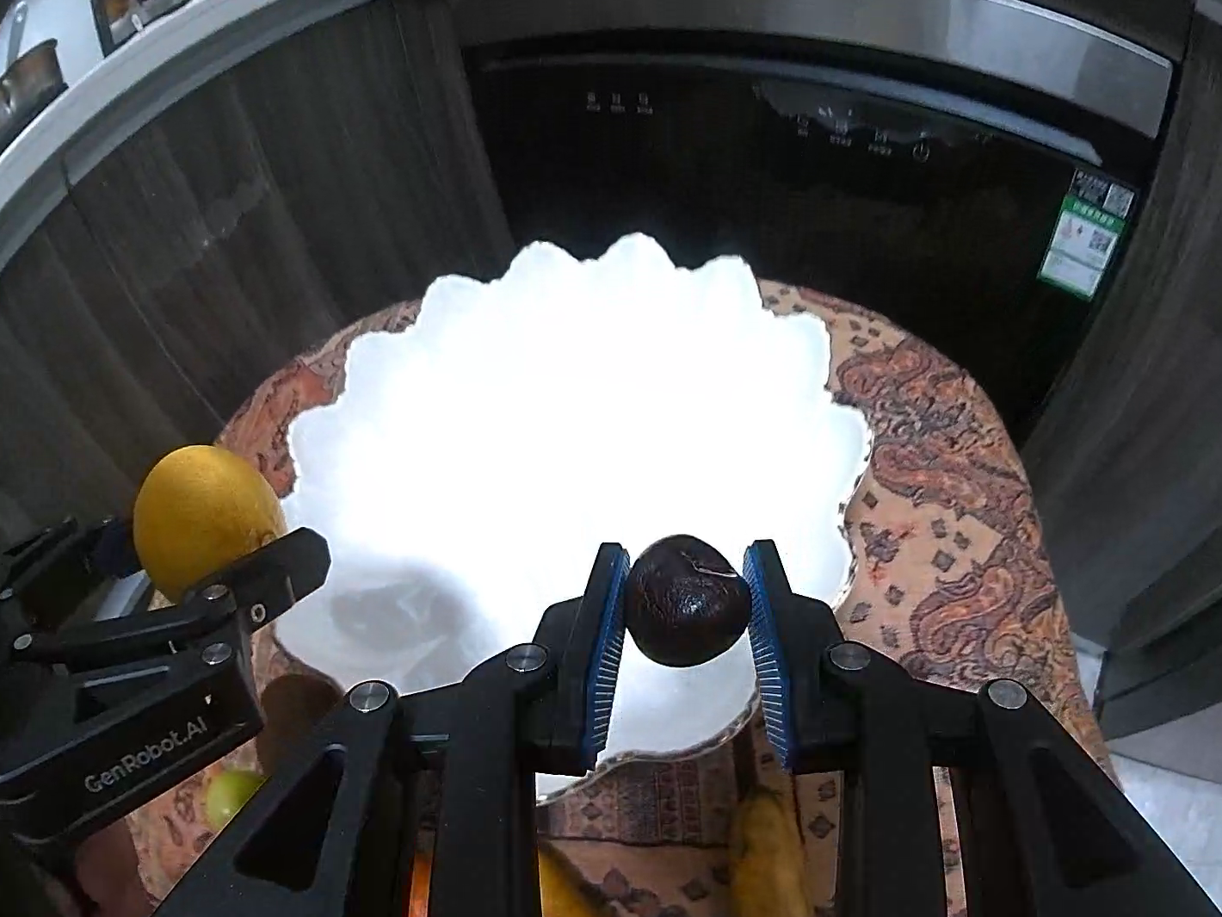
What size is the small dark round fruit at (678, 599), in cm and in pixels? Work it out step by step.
Actual size ≈ 2.8 cm
Endpoints: (639, 555), (724, 651)
Apparent size = √((724 − 639)² + (651 − 555)²) = 128 px
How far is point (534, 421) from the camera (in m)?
0.294
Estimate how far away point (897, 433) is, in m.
0.279
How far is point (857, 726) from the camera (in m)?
0.062
